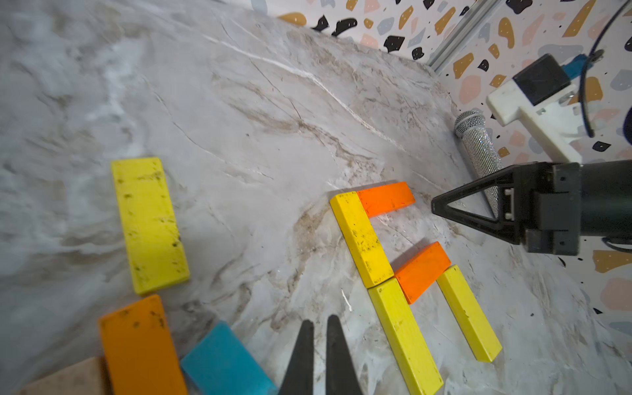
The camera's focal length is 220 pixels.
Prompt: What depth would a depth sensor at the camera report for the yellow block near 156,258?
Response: 0.141 meters

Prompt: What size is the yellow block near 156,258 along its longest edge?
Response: 0.090 meters

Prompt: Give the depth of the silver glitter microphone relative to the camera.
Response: 0.415 meters

